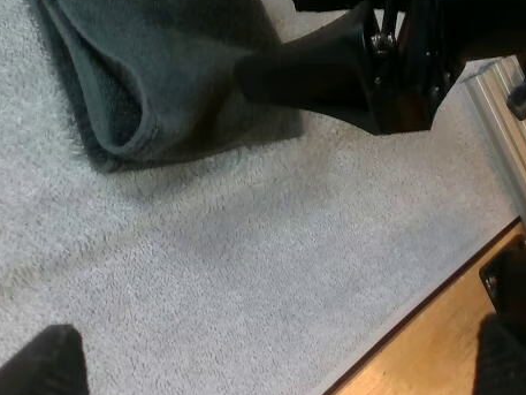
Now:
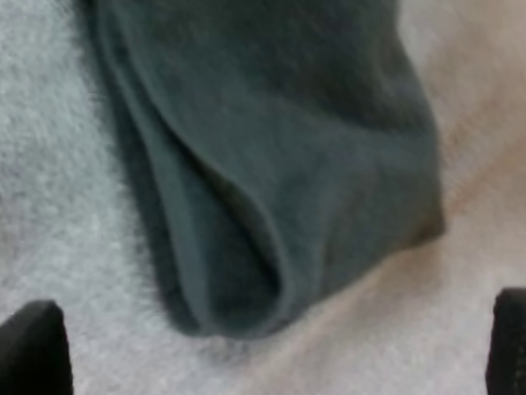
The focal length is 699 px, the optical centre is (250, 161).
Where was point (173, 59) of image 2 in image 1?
[84, 5]
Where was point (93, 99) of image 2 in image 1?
[37, 31]
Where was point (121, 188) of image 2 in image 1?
[57, 84]
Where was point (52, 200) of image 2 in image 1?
[11, 84]
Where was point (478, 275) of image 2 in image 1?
[368, 196]
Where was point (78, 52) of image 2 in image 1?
[27, 5]
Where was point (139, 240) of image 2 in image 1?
[70, 116]
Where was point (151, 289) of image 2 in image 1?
[79, 147]
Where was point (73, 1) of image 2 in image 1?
out of view
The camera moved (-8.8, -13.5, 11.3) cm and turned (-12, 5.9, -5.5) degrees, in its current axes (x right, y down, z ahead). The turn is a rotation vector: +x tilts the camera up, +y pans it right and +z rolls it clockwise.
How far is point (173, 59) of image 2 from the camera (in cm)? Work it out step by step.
In image 1: (84, 5)
Lens distortion: small
Corrected for the turn = (84, 5) rotated by (12, -5.9, 5.5) degrees = (15, -188)
Disparity in y = -188 − 59 = -247 px
Pixels from centre = -188 − 161 = -349 px
Depth = (focal length × move down − pixels from centre × move ahead) / disparity = (699 × (-13.5) − (-349) × 11.3) / (-247) = (-9436.5 − (-3943.7)) / (-247) = -5492.8 / (-247) = 22.2 cm
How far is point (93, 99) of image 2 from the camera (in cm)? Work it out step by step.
In image 1: (37, 31)
Lens distortion: small
Corrected for the turn = (37, 31) rotated by (12, -5.9, 5.5) degrees = (-40, -164)
Disparity in y = -164 − 99 = -263 px
Pixels from centre = -164 − 161 = -325 px
Depth = (focal length × move down − pixels from centre × move ahead) / disparity = (699 × (-13.5) − (-325) × 11.3) / (-263) = (-9436.5 − (-3672.5)) / (-263) = -5764 / (-263) = 21.9 cm
